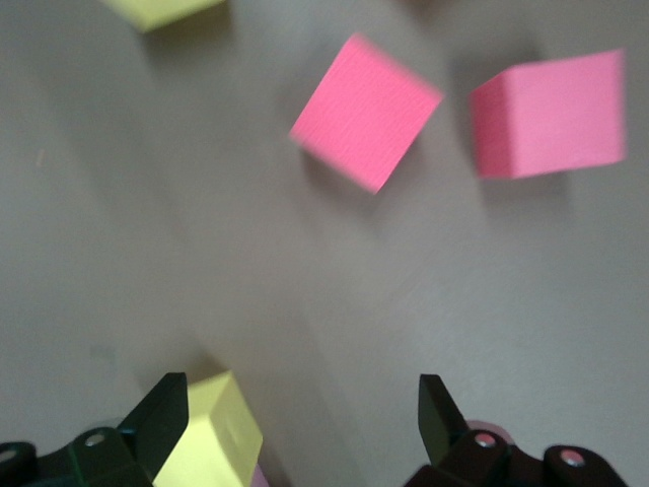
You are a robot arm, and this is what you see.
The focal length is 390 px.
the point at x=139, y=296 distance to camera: 30 cm
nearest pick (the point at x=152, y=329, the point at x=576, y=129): the point at x=576, y=129
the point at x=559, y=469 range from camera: 9 cm
